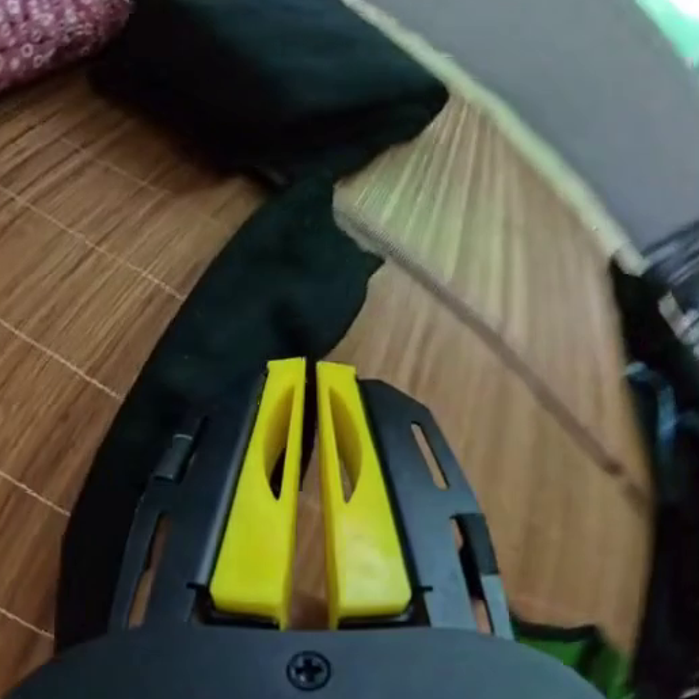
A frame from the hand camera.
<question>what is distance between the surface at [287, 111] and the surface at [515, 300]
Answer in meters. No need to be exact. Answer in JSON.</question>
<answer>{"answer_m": 0.37}</answer>
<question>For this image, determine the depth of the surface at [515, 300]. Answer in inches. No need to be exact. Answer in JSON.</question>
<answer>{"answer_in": 20}</answer>
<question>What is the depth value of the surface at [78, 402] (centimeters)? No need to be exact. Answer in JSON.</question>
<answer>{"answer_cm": 18}</answer>
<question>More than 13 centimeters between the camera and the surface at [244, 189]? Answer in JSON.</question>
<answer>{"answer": true}</answer>
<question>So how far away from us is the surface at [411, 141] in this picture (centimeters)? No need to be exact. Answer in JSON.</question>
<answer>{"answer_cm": 54}</answer>
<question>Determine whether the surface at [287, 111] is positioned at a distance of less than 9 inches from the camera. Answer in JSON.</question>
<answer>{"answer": false}</answer>
